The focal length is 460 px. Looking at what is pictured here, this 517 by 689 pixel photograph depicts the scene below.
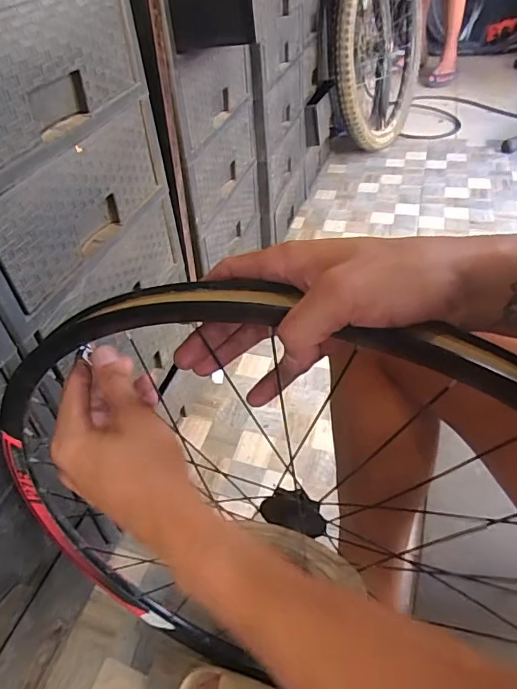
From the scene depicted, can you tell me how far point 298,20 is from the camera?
3.842ft

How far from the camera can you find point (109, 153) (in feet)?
1.796

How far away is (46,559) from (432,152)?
1.828 m

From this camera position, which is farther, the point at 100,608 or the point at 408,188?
the point at 408,188

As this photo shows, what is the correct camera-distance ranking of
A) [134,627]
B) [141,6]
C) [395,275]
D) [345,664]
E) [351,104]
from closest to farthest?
[395,275]
[345,664]
[141,6]
[134,627]
[351,104]

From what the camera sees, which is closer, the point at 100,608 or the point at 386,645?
the point at 386,645

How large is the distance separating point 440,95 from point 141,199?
2.122 meters

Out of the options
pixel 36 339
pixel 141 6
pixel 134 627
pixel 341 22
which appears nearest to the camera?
pixel 36 339

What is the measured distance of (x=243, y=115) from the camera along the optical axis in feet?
3.215

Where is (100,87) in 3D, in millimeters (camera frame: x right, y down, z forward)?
(-186, -305, 502)

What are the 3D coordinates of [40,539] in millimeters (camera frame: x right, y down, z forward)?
(-275, 241, 582)

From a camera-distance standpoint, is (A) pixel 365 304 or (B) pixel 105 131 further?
(B) pixel 105 131

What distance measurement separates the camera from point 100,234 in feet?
1.911

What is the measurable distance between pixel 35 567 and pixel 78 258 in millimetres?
388

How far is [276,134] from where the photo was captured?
3.792 ft

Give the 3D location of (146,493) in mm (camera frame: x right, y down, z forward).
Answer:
(-69, 89, 286)

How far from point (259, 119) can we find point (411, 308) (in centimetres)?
96.0

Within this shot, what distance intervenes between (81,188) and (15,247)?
11.9cm

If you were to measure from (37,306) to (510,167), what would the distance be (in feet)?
5.516

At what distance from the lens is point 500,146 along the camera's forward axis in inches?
67.48

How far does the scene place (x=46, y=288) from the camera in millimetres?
492

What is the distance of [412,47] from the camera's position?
1.811 m

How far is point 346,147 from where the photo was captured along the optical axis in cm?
184.1
